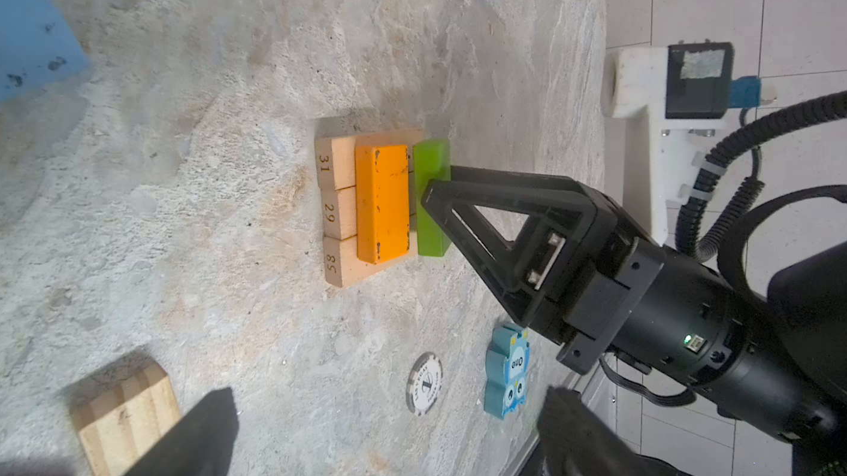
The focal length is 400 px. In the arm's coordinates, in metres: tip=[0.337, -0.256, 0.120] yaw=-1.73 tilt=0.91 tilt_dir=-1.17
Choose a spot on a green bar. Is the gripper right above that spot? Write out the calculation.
Green bar: pixel (431, 157)
Where the gripper would land: (187, 305)
Gap right in the picture ≈ 0.116 m
Gap up in the picture ≈ 0.059 m
Picture right, in the arm's axes = (cos(yaw), sin(yaw)) = (cos(-1.73), sin(-1.73)) = (-0.159, -0.987)
Picture up, in the arm's axes = (-sin(yaw), cos(yaw)) = (0.987, -0.159)
Move = gap right × picture right + gap up × picture up = 0.116 × (-0.159, -0.987) + 0.059 × (0.987, -0.159) = (0.040, -0.124) m
New position = tip + move = (0.337, -0.256) + (0.040, -0.124) = (0.377, -0.380) m
Distance to move = √(0.040² + (-0.124)²) = 0.130 m
Lined up (within 0.02 m)? 0.130 ≥ 0.02, so no
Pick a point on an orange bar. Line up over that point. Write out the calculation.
Orange bar: pixel (380, 205)
Where the gripper would land: (187, 305)
Gap right in the picture ≈ 0.086 m
Gap up in the picture ≈ 0.035 m
Picture right, in the arm's axes = (cos(yaw), sin(yaw)) = (cos(-1.73), sin(-1.73)) = (-0.159, -0.987)
Picture up, in the arm's axes = (-sin(yaw), cos(yaw)) = (0.987, -0.159)
Move = gap right × picture right + gap up × picture up = 0.086 × (-0.159, -0.987) + 0.035 × (0.987, -0.159) = (0.021, -0.090) m
New position = tip + move = (0.337, -0.256) + (0.021, -0.090) = (0.358, -0.346) m
Distance to move = √(0.021² + (-0.090)²) = 0.092 m
Lined up before the move (within 0.02 m)? 0.092 ≥ 0.02, so no
